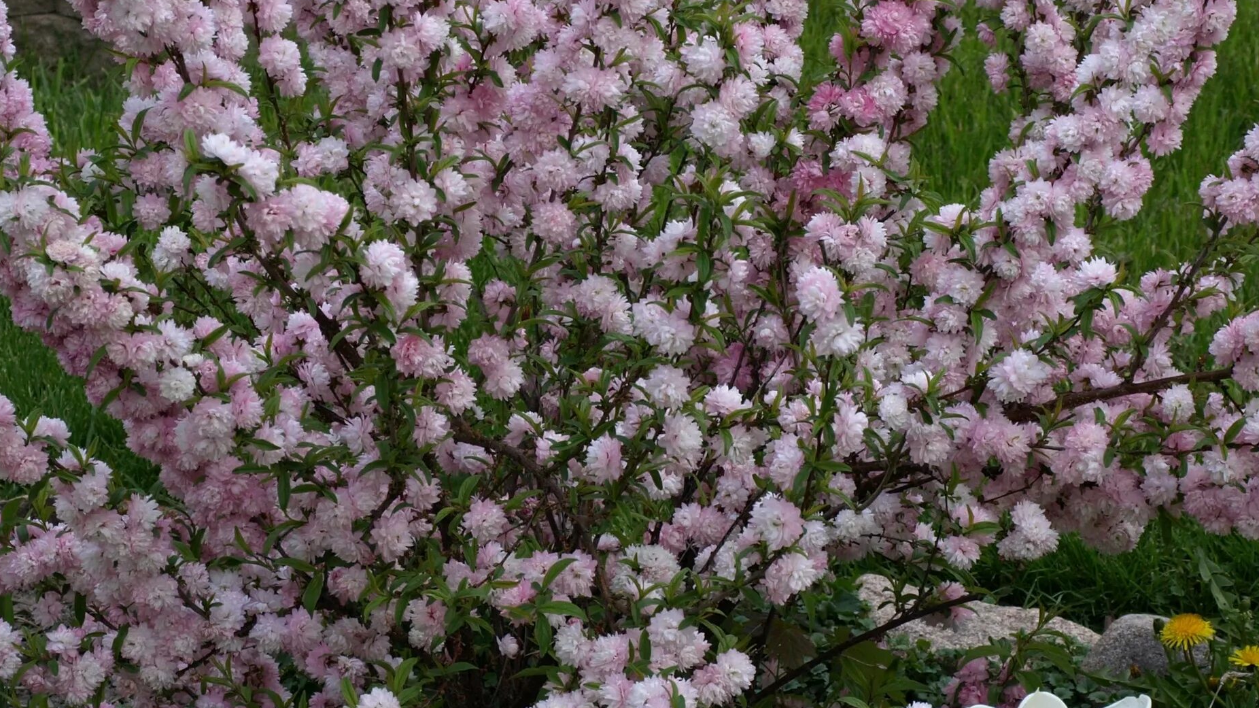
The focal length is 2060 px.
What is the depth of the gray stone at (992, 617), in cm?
260.4
